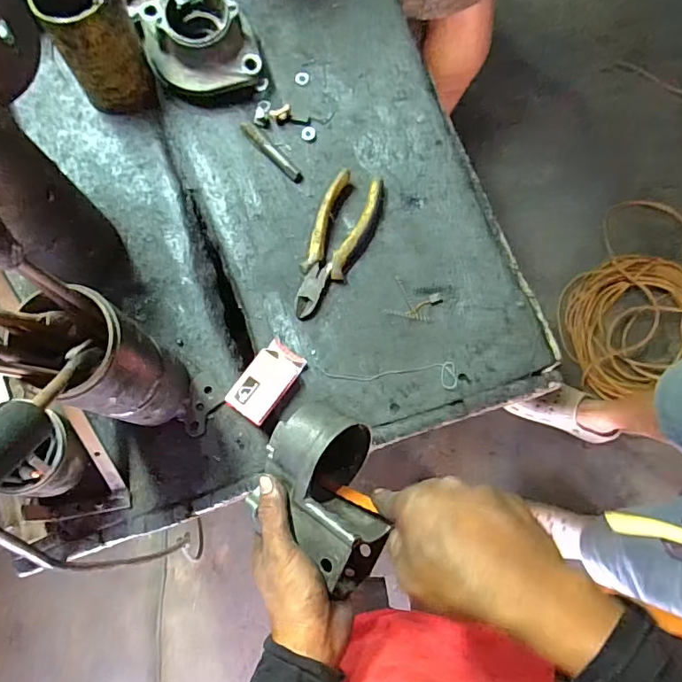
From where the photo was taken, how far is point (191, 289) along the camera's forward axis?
20.35 inches

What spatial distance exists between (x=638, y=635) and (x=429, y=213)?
16.24 inches

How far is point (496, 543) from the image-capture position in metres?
0.286

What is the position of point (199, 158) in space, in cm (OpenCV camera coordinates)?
(-15.5, -19.2, 55.4)

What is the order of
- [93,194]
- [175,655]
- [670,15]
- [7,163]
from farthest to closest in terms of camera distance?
1. [670,15]
2. [175,655]
3. [93,194]
4. [7,163]

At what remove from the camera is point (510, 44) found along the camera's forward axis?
1.638m

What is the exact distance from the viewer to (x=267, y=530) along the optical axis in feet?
1.224

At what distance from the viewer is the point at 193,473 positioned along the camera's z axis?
46.5 centimetres

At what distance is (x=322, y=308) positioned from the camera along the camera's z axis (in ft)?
1.706

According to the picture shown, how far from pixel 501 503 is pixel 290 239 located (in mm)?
341

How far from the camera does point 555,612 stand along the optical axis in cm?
25.3

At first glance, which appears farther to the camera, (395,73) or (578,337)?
(578,337)

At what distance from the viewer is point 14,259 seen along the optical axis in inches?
10.78

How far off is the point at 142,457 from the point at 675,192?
154.5 centimetres

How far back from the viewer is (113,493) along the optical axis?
0.451 metres

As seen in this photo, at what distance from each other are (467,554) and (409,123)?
449 millimetres

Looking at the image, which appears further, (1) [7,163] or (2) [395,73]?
(2) [395,73]

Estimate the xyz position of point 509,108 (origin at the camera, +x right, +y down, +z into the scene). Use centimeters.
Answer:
(46.7, -64.8, 161.6)

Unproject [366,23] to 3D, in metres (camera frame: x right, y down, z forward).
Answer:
(0.020, -0.333, 0.595)

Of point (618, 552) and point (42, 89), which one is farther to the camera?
point (618, 552)

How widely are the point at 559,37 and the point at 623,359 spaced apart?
3.067ft

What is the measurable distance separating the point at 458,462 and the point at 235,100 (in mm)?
1048

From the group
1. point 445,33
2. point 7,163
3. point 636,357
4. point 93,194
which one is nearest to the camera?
point 7,163
